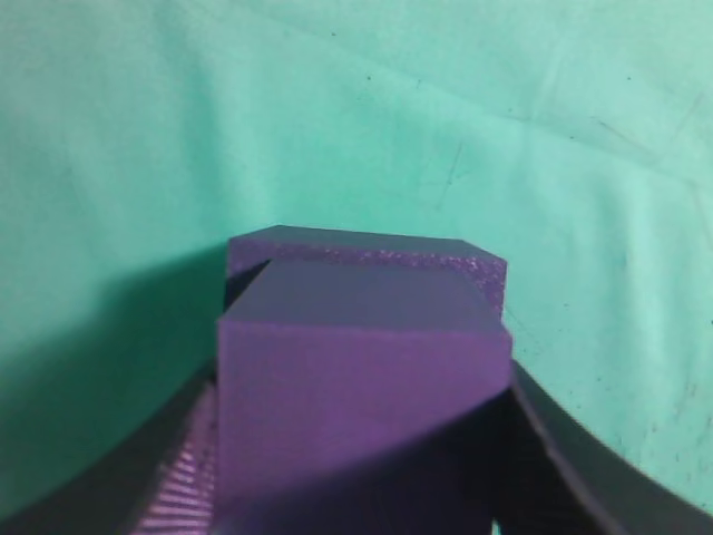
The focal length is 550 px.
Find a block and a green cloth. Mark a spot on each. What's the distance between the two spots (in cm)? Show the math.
Block: pixel (350, 365), depth ≈ 9.6 cm
Green cloth: pixel (538, 130), depth ≈ 22.9 cm
Gap in the image plane ≈ 10.3 cm
Depth gap = 22.9 - 9.6 = 13.3 cm
Straight-line distance = sqrt(gap in the image plane^2 + depth gap^2) = sqrt(10.3^2 + 13.3^2) = 16.8 cm
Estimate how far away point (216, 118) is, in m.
0.234
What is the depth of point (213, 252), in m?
0.239
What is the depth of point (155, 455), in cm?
7.9
